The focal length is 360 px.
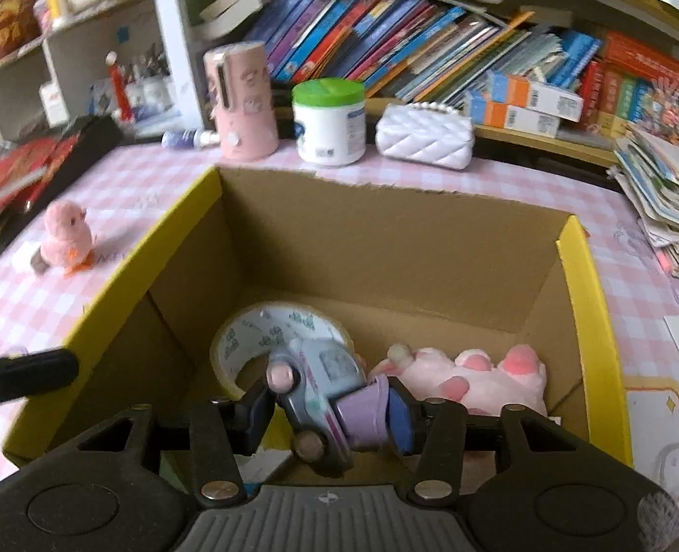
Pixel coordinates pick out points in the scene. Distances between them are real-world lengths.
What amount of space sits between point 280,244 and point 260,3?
1.426ft

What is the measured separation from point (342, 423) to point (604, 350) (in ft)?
0.39

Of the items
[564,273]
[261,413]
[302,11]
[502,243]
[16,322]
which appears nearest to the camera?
[261,413]

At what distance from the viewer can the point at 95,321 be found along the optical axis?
0.484 ft

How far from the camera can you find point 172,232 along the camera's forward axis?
0.20m

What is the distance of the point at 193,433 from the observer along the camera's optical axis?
72mm

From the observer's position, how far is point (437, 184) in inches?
17.07

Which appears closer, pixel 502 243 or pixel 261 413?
pixel 261 413

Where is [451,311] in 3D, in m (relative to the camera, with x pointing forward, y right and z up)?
(0.269, 0.086, -0.027)

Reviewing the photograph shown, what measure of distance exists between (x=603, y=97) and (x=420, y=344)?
1.917ft

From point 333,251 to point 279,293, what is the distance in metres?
0.07

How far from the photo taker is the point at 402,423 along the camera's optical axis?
3.85 inches

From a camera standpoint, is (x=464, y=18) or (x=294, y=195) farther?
(x=464, y=18)

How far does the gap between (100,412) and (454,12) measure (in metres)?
0.61

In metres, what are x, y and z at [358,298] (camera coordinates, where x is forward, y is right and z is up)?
(0.287, 0.015, -0.018)

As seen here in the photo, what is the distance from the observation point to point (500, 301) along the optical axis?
0.811 ft

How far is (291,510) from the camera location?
0.166 feet

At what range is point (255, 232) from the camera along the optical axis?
0.27 meters

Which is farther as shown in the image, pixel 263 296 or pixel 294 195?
pixel 263 296

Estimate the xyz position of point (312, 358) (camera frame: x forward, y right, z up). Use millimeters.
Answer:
(132, -10, -30)

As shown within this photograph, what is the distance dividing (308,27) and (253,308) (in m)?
0.49

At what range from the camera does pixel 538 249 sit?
0.21 metres

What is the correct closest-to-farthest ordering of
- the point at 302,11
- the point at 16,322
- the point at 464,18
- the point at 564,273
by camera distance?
the point at 564,273 → the point at 16,322 → the point at 464,18 → the point at 302,11
